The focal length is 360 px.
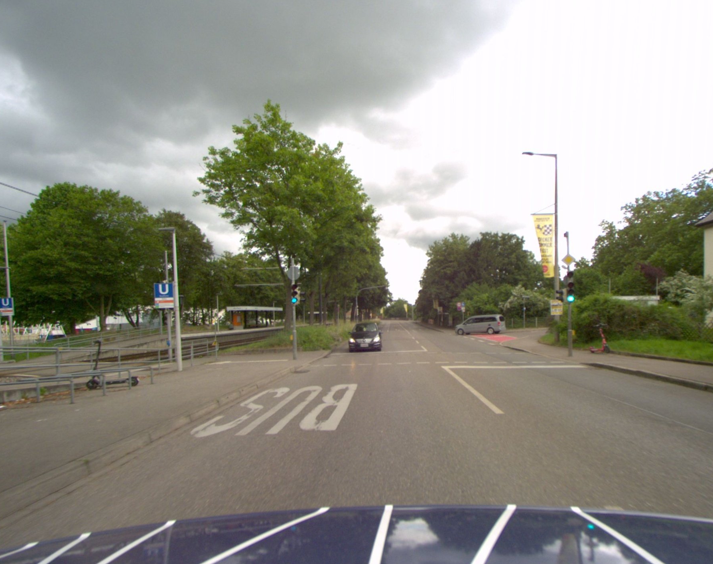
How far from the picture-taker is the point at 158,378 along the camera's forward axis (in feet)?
41.9

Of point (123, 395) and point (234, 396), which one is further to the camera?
point (123, 395)

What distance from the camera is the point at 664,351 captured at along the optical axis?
1200 centimetres

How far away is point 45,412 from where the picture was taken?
782cm

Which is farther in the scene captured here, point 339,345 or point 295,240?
point 339,345

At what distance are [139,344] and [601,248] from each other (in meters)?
81.6

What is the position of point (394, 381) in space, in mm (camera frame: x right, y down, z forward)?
(1106, 2796, 9884)

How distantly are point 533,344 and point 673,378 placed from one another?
1440cm

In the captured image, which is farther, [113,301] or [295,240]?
[113,301]

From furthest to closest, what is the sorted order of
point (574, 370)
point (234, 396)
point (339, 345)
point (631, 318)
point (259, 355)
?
point (339, 345) > point (259, 355) > point (631, 318) > point (574, 370) > point (234, 396)

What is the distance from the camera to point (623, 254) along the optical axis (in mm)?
61563

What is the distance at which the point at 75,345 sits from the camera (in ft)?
83.2

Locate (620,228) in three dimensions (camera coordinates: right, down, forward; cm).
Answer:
(5069, -1006, 6641)

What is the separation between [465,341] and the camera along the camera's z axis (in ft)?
87.7

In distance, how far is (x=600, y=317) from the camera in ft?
54.5

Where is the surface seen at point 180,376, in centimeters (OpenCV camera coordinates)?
(-600, 334, 1290)

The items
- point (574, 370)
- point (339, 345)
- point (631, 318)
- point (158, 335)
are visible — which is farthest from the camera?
point (158, 335)

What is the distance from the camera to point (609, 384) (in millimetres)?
8452

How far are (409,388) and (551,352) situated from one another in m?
11.3

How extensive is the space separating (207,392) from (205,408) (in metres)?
1.89

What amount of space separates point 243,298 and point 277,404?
46.7 m

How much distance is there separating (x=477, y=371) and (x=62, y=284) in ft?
93.9

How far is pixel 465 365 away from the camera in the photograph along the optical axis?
42.2ft
